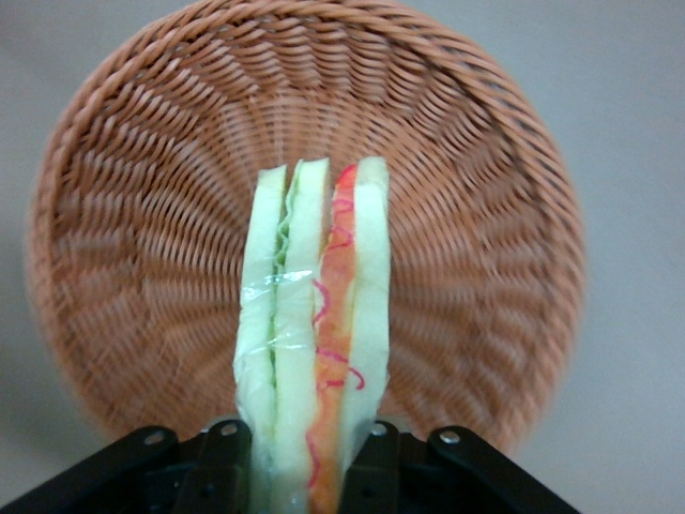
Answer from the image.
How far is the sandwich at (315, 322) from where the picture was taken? 12.2 cm
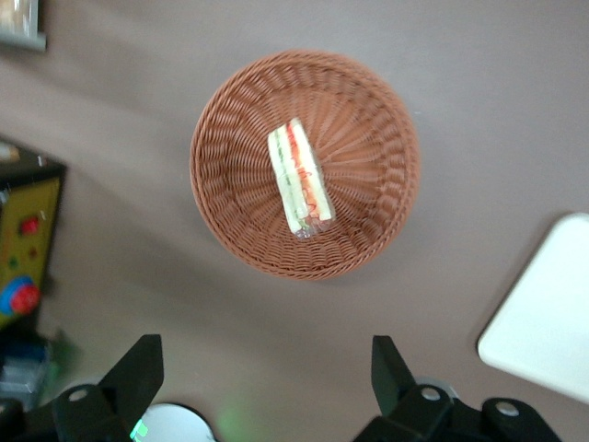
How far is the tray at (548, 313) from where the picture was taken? 54.0 cm
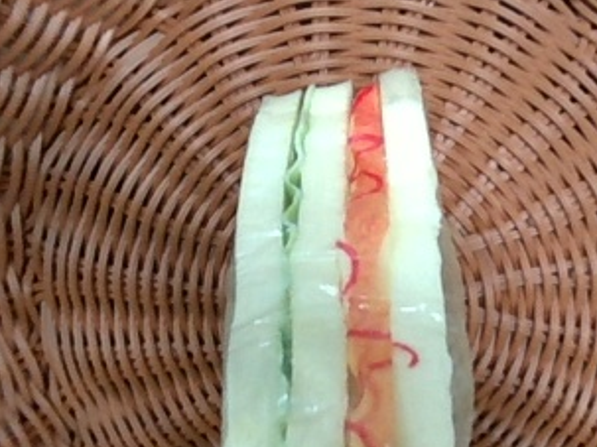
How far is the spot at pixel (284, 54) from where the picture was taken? 23.9 cm
